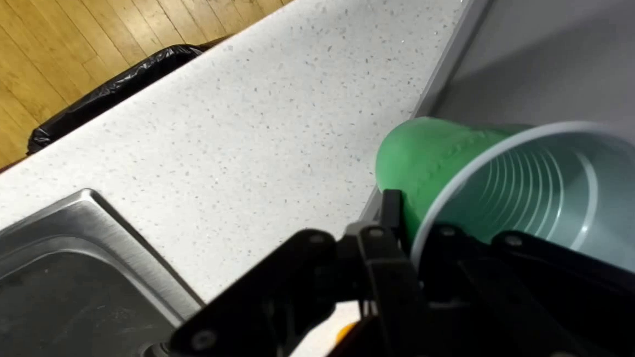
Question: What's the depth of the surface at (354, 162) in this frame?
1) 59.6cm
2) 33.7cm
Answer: 2

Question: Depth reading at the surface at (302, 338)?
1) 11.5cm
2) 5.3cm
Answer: 1

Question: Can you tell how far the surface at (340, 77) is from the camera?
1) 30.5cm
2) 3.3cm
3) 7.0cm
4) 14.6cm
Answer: 1

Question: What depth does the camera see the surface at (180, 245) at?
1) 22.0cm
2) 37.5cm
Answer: 2

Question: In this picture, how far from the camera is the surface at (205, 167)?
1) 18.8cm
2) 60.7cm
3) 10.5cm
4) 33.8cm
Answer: 4

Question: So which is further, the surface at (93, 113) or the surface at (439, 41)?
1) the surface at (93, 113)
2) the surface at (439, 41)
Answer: 1

